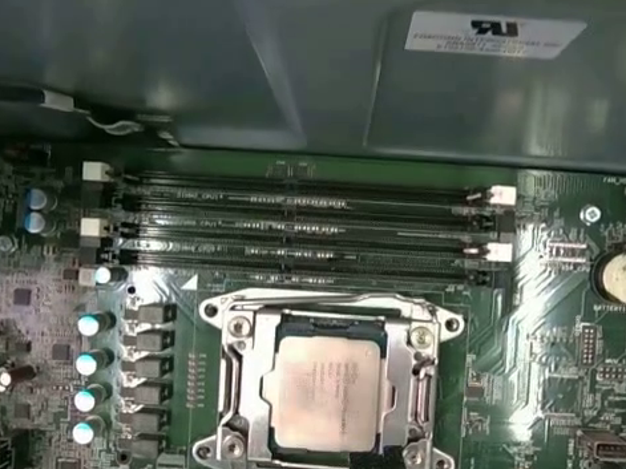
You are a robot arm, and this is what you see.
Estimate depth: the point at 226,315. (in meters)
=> Roughly 0.202 meters.
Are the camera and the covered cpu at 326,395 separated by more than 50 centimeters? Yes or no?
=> no
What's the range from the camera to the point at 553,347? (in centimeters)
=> It's roughly 20.0 centimeters from the lens.
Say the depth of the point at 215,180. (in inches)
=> Approximately 8.2 inches.
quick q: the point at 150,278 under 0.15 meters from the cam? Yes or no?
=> no
